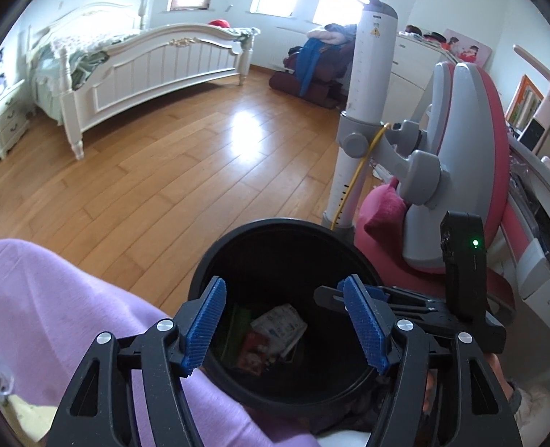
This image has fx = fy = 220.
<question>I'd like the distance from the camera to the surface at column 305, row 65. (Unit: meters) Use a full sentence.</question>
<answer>The surface at column 305, row 65 has a depth from the camera of 1.851 metres.</answer>
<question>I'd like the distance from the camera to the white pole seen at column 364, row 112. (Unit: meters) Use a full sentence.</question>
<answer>The white pole seen at column 364, row 112 has a depth from the camera of 0.373 metres.</answer>
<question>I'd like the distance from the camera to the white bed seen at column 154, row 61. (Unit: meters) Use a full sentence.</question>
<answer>The white bed seen at column 154, row 61 has a depth from the camera of 1.077 metres.</answer>
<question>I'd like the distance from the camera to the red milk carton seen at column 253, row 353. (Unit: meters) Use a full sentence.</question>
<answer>The red milk carton seen at column 253, row 353 has a depth from the camera of 0.388 metres.</answer>
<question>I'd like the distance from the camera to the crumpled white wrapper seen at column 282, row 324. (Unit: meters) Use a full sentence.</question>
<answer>The crumpled white wrapper seen at column 282, row 324 has a depth from the camera of 0.452 metres.</answer>
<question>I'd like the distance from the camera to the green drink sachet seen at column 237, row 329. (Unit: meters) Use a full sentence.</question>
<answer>The green drink sachet seen at column 237, row 329 has a depth from the camera of 0.409 metres.</answer>
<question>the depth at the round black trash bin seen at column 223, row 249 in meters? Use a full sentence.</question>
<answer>The camera's distance to the round black trash bin seen at column 223, row 249 comes out to 0.288 metres.</answer>
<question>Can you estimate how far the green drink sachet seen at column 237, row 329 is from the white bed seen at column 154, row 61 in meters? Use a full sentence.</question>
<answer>The vector from the white bed seen at column 154, row 61 to the green drink sachet seen at column 237, row 329 has a length of 1.670 metres.</answer>
